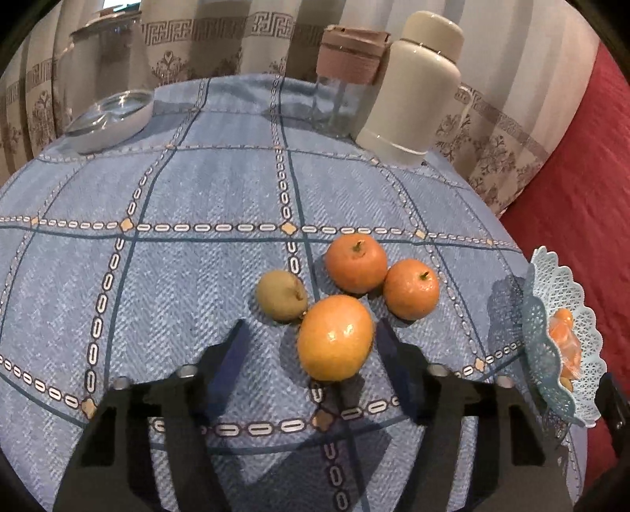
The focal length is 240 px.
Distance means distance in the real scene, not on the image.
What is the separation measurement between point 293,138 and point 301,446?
313 millimetres

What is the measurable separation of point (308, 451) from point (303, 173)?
22.5 centimetres

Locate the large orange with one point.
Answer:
[335, 338]

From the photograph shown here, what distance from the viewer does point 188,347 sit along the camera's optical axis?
110 millimetres

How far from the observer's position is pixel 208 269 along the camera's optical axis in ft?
0.467

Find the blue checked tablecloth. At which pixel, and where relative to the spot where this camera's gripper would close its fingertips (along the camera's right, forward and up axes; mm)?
[189, 276], offset (-76, 5, 24)

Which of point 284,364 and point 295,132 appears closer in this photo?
point 284,364

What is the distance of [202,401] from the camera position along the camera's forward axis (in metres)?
0.063

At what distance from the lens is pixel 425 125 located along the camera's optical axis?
0.276 meters

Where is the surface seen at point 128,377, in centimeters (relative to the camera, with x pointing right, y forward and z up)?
(-9.6, 8.8, -6.1)

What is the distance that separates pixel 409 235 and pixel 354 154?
0.144 m

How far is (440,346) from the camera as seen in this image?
0.144m

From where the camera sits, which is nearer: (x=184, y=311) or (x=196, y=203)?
(x=184, y=311)

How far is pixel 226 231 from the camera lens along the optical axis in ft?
0.537

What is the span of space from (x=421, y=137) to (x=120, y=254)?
37.6cm

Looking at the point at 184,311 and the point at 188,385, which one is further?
the point at 184,311

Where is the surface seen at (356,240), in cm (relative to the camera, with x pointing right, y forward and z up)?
(2.7, 14.5, 1.2)

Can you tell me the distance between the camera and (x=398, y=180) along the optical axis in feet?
0.869

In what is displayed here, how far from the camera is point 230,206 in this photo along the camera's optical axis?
0.177 meters
